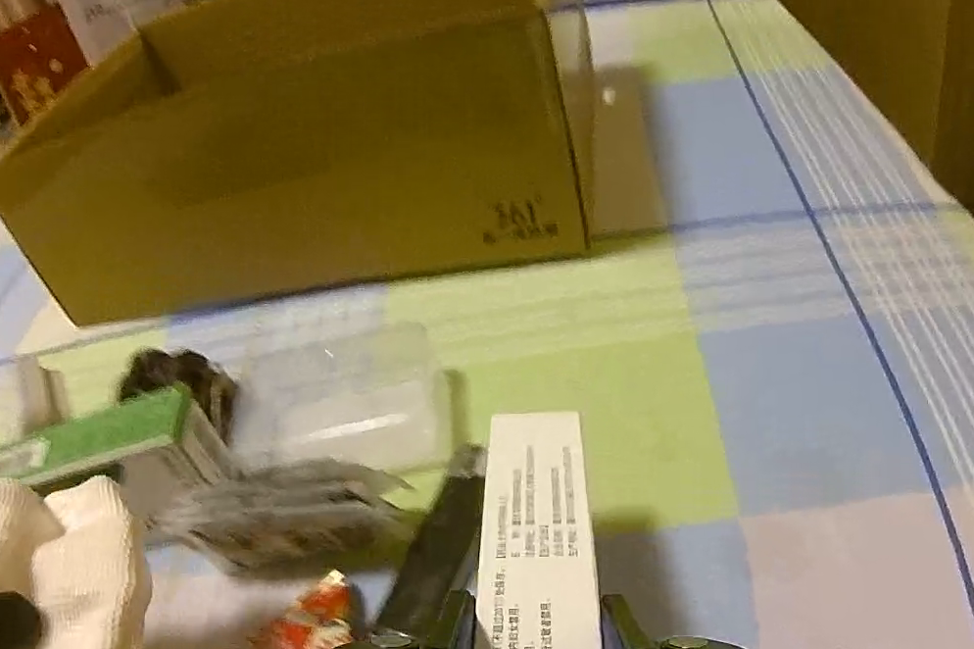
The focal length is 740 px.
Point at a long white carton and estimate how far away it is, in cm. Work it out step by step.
Position in the image: (537, 541)
Edges: (476, 613), (600, 613)
Apparent size = 600 - 476 = 124 px
Real size ≈ 2.2 cm
Depth = focal length * real size / apparent size = 740 * 2.2 / 124 = 13.1 cm
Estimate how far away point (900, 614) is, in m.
0.21
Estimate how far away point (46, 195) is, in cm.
32.4
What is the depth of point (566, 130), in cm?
29.8
